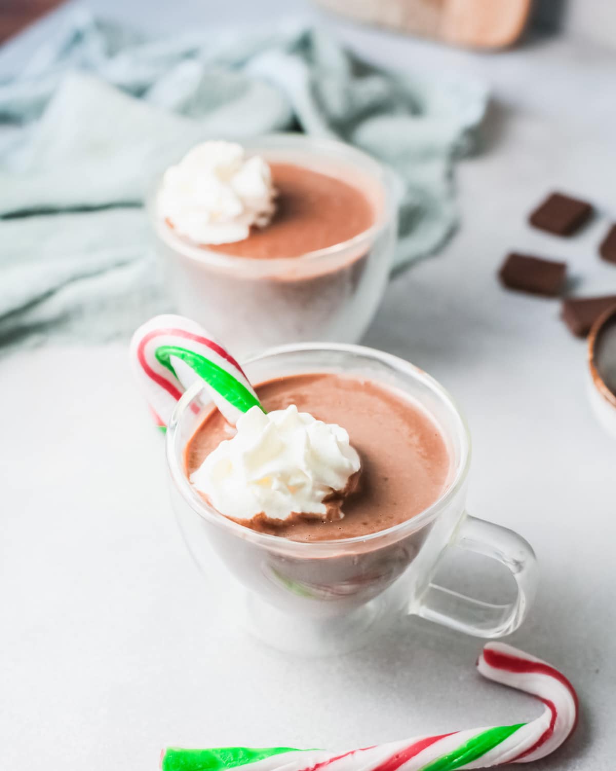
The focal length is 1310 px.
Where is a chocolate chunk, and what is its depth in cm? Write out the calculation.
Position in the image: (533, 274)
Edges: (500, 268), (563, 280)
Span in the image = sqrt((563 - 500)^2 + (280 - 268)^2) = 64 px
Physical span: about 2.6 cm
Distance = focal length * physical span / span in the image = 1310 * 2.6 / 64 = 53.2 cm
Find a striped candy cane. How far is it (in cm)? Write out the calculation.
Position in the image: (186, 364)
Edges: (133, 337), (260, 405)
Span in the image = sqrt((260 - 133)^2 + (405 - 337)^2) = 144 px
Physical span: about 4.2 cm
Distance = focal length * physical span / span in the image = 1310 * 4.2 / 144 = 38.2 cm
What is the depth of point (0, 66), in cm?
69.1
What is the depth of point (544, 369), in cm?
49.9
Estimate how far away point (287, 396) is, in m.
0.399
